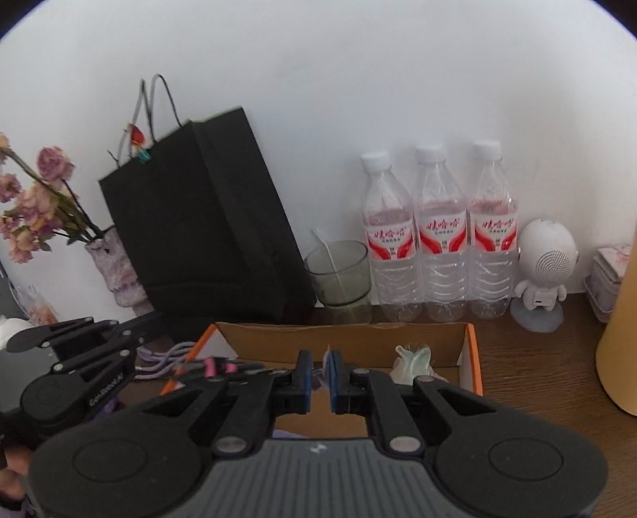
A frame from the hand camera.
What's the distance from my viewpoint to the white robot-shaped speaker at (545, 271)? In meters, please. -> It's about 0.267 m away.
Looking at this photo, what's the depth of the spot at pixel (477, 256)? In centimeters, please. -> About 30.8 cm from the camera.
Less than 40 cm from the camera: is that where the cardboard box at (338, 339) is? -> Yep
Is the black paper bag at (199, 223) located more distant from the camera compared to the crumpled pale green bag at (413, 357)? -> Yep
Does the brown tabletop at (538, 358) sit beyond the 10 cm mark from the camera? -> Yep
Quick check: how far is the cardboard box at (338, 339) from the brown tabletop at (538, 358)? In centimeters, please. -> Roughly 24.9 cm.
